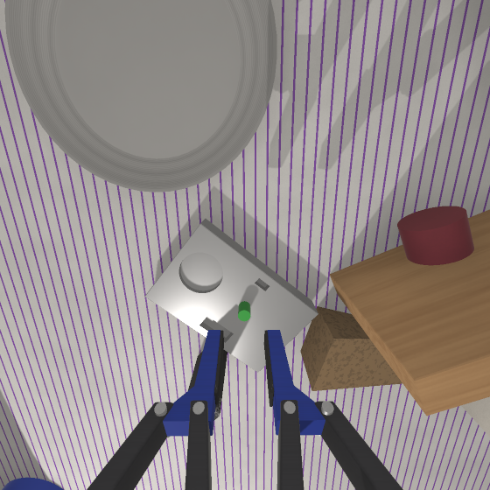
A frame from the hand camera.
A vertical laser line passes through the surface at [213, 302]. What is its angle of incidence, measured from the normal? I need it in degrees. 0°
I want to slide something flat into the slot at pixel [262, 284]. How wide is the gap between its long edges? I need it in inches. 0.2 inches
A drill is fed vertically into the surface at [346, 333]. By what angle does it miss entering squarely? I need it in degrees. 89°
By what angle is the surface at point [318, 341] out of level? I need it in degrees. 90°
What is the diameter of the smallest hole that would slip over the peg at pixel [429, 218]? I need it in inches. 1.5 inches
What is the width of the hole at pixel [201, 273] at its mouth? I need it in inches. 1.4 inches
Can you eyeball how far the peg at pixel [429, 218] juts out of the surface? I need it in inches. 1.0 inches
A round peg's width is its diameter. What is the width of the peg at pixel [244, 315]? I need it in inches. 0.4 inches
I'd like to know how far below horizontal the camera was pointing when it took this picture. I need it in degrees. 73°
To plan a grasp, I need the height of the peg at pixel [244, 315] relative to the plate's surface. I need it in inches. 0.5 inches
